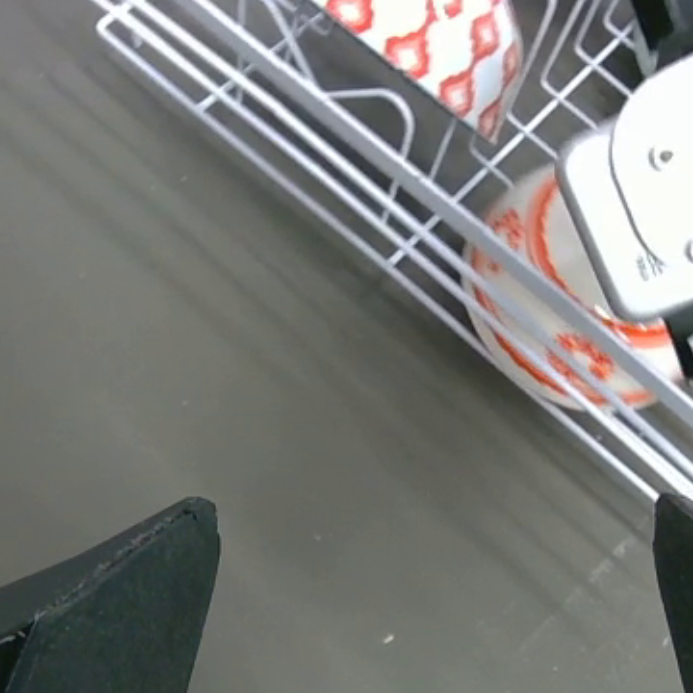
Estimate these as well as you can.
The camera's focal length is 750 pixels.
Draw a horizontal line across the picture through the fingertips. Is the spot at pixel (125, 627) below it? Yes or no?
yes

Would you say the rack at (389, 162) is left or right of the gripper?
left

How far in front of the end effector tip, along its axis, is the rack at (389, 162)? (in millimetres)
142

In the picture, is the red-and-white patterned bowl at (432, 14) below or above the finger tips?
above

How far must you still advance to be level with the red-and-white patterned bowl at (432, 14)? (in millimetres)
189

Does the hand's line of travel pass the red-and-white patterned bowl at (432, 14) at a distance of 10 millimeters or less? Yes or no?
no

